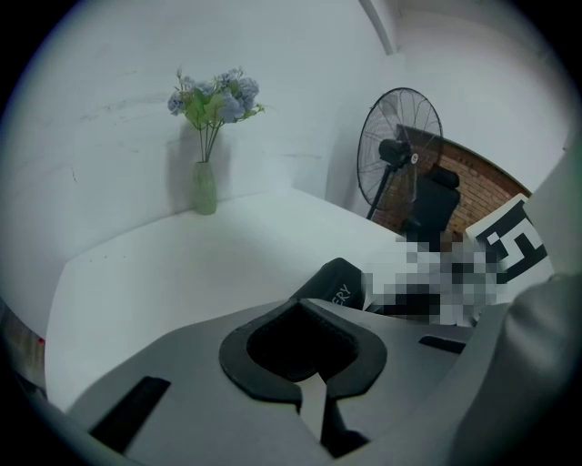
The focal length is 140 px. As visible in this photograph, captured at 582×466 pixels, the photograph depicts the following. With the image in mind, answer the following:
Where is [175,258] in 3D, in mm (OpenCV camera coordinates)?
(-201, 45, 188)

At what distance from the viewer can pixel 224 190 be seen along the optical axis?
369 millimetres

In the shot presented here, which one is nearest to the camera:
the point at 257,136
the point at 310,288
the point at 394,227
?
the point at 310,288

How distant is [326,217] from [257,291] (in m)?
0.273

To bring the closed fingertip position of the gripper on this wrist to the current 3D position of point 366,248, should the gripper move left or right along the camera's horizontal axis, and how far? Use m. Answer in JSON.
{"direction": "right", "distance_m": 0.154}

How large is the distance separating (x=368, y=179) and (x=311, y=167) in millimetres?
377

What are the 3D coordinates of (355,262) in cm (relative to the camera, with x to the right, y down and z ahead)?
(11.6, 5.9, 24.4)

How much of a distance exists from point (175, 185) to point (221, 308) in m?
0.311

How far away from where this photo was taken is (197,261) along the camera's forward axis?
19.4 centimetres

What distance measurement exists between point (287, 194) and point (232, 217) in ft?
0.784

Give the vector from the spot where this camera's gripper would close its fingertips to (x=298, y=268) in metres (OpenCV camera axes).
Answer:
(0.000, 0.007, 0.107)

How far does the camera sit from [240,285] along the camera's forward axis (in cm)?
17.6

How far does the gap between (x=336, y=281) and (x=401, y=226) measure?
148.3cm

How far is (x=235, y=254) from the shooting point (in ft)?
0.726

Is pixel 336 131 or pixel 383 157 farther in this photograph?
pixel 383 157

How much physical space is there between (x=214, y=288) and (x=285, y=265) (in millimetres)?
112

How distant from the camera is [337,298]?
0.408ft

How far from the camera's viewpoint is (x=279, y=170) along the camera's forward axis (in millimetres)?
487

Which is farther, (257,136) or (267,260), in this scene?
(257,136)

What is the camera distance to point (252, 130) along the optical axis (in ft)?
1.123

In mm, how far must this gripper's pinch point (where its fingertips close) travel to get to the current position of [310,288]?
31

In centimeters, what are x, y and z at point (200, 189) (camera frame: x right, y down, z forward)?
(-20.7, -9.4, 26.5)

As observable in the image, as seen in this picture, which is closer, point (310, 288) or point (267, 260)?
point (310, 288)

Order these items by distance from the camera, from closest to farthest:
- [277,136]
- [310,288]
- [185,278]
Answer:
[310,288] < [185,278] < [277,136]

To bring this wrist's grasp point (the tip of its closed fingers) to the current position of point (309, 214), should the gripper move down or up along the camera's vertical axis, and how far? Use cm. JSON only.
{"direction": "up", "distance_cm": 10.2}

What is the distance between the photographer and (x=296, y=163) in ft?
1.750

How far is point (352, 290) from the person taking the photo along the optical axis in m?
0.131
